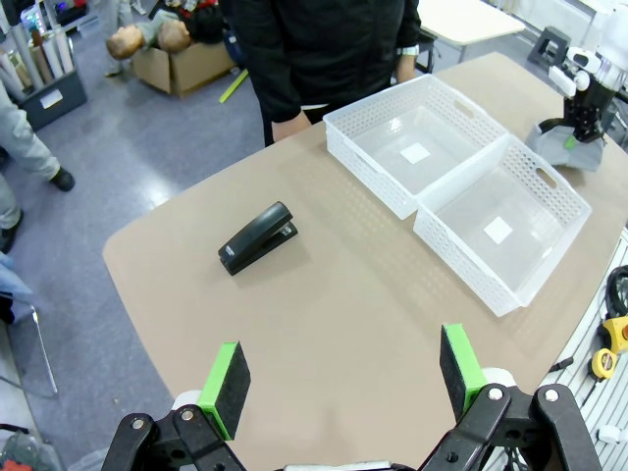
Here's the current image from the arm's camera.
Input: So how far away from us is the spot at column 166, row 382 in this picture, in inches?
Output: 16.2 inches.
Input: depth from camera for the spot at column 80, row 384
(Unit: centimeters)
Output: 117.0 centimeters.
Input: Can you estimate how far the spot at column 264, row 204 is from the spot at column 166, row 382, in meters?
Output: 0.306 meters.
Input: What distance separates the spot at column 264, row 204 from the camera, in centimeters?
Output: 56.2 centimeters.
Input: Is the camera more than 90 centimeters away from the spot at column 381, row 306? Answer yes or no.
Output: No.
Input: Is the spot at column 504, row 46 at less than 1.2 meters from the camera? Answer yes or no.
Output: No.
